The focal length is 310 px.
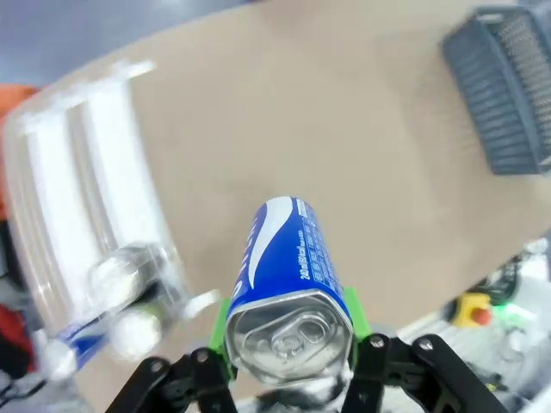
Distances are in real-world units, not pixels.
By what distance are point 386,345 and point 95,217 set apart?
0.438 meters

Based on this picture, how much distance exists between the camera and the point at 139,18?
1147mm

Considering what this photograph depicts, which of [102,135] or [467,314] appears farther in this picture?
[467,314]

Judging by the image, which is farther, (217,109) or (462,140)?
(462,140)

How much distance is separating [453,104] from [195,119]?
439 mm

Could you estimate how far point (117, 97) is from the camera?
0.403 metres

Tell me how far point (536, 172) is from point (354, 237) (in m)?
0.320

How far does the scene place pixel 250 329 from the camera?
113 mm

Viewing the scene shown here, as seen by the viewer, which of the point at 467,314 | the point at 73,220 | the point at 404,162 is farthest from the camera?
the point at 467,314

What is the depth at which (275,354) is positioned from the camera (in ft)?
0.378

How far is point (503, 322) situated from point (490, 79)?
610mm

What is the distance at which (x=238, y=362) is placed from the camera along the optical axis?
0.384ft

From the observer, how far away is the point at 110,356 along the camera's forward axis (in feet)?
1.343

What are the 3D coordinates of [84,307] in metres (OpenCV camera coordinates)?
(-0.302, 0.130, 0.399)

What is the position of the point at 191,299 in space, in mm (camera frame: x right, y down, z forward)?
(-129, 110, 422)

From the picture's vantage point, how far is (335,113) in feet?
1.463

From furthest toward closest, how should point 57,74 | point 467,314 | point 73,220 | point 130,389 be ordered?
point 57,74, point 467,314, point 73,220, point 130,389

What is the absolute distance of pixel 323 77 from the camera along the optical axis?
17.43 inches

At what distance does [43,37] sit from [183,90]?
1.528 metres

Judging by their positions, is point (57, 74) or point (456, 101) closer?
point (456, 101)

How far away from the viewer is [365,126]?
45.2 centimetres

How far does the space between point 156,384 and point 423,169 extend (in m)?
0.485

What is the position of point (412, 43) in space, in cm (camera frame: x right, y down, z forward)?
(23.5, -32.3, 46.1)
